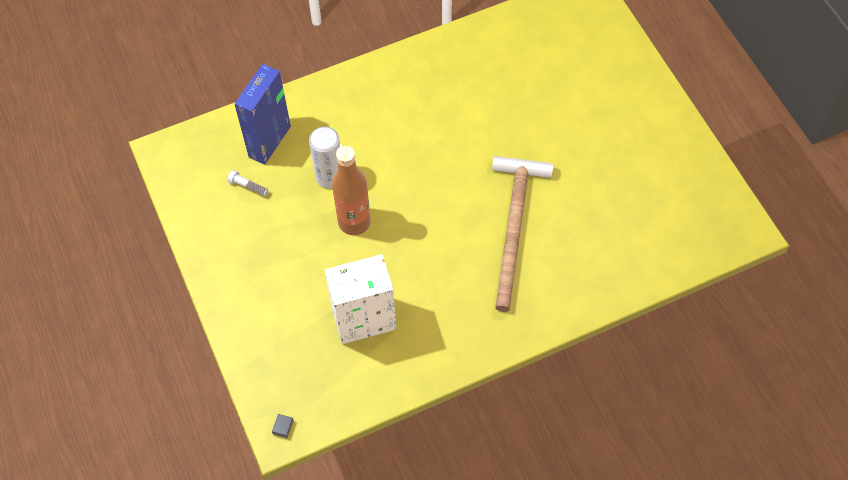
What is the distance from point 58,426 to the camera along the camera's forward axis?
9.645 feet

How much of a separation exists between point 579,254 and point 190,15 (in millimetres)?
1821

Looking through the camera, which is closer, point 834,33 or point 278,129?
point 278,129

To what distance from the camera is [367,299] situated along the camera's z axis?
193.4 centimetres

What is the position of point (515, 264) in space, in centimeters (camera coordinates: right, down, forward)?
(16.1, 4.3, 211.0)

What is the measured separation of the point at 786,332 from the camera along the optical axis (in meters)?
3.033

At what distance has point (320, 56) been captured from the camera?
3448 mm

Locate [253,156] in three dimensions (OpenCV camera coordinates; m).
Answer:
(-0.316, -0.155, 2.223)

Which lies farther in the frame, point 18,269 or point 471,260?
point 18,269

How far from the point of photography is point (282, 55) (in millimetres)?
3451

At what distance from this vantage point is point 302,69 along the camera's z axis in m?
3.427

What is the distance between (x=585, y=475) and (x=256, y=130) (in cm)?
126.1

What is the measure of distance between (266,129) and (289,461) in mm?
600

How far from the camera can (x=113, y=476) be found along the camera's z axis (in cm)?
288.0

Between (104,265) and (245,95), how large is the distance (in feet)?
4.012

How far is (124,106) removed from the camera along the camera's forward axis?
337.5cm

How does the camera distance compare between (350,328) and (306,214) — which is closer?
(350,328)

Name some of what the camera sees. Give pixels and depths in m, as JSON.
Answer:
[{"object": "bottle", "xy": [350, 194], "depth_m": 2.033}, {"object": "can", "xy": [324, 154], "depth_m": 2.096}]
